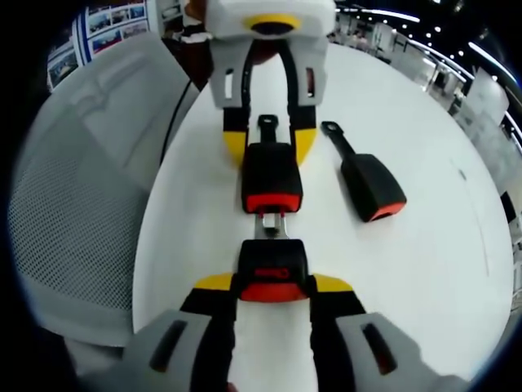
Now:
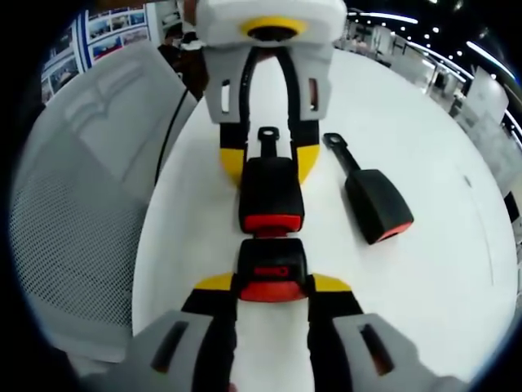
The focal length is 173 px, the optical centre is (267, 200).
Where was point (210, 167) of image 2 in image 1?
[212, 151]
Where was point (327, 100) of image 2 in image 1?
[323, 88]
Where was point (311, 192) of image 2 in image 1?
[308, 173]
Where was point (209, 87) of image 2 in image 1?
[214, 75]
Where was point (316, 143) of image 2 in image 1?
[313, 127]
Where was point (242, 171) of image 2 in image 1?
[244, 153]
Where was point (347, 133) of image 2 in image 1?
[342, 121]
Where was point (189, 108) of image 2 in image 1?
[192, 97]
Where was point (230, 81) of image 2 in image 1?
[233, 70]
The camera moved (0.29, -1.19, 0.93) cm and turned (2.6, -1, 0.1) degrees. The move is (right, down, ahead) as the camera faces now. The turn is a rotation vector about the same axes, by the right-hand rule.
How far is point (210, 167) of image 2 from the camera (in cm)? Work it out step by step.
In image 1: (212, 151)
Lens distortion: small
With the camera's turn undone = (212, 151) rotated by (-2.6, 1, -0.1) degrees = (216, 160)
Disparity in y = 160 − 167 = -7 px, too small to triangulate
Depth ≈ 19.0 cm
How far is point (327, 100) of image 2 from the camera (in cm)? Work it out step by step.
In image 1: (323, 88)
Lens distortion: too large to triangulate
Depth ≈ 11.2 cm
